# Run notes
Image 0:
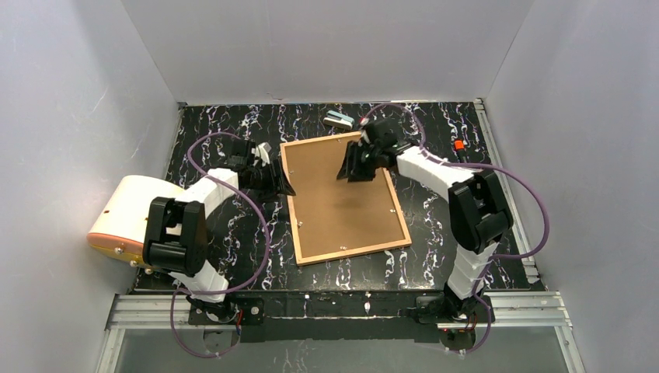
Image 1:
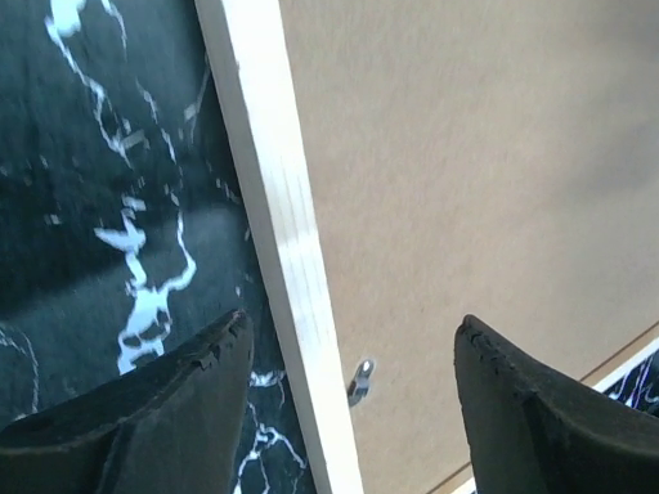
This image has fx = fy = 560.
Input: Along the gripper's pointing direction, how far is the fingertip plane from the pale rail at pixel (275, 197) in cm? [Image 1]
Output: about 3.3 centimeters
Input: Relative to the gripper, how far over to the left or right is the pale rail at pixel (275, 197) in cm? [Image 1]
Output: 2.2 centimeters to the left
